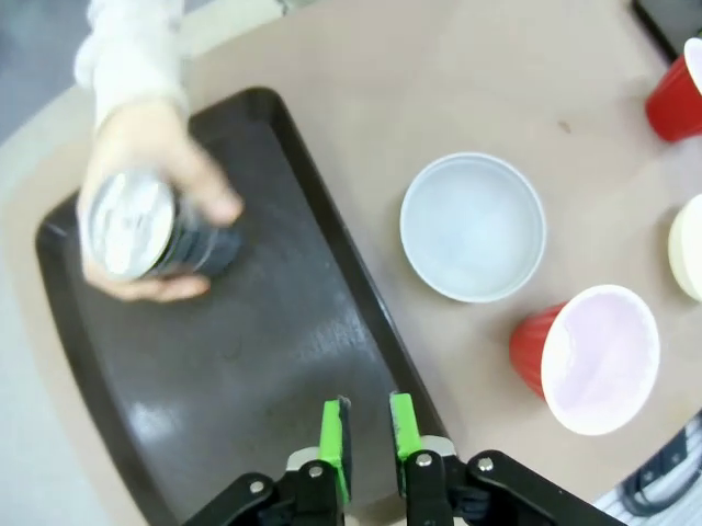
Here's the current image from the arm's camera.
* **point (402, 209) z distance from camera:** 0.291 m
* **point (235, 306) z distance from camera:** 0.298 m
* **point (667, 220) z distance from camera:** 0.314 m
* **point (541, 206) z distance from camera:** 0.281 m
